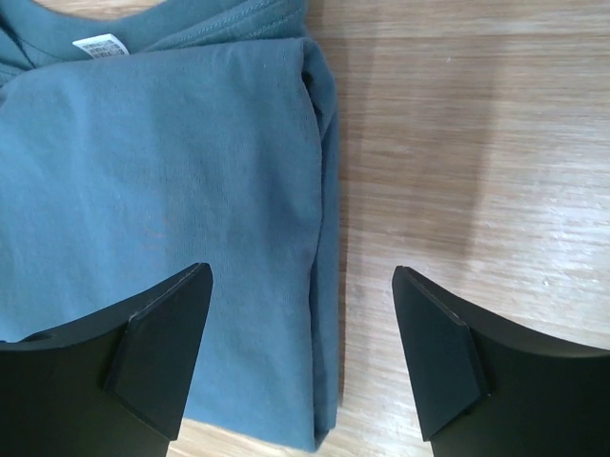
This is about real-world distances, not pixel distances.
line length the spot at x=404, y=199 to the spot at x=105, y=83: 145 mm
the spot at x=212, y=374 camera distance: 192 mm
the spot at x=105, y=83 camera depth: 170 mm
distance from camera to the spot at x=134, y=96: 165 mm
